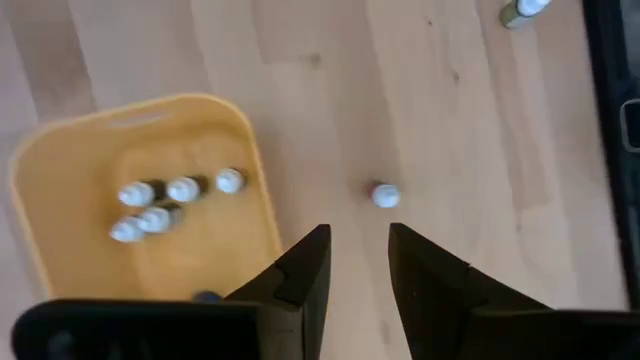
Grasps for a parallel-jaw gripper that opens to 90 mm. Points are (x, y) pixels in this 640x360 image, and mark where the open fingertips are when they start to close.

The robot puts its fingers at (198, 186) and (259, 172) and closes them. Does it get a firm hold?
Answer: No

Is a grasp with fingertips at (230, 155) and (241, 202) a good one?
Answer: Yes

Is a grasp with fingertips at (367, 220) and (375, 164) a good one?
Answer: Yes

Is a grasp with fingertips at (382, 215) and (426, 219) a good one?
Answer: No

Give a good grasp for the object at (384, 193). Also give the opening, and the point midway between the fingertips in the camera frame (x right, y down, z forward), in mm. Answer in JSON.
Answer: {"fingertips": [[354, 188], [400, 194]], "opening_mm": 40, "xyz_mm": [46, 7, 273]}

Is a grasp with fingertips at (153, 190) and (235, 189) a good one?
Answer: No

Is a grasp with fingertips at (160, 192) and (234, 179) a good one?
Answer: No

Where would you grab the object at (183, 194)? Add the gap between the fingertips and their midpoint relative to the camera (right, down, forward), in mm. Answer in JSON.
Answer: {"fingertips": [[180, 155], [207, 220]], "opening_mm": 56, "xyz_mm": [-103, 4, 259]}

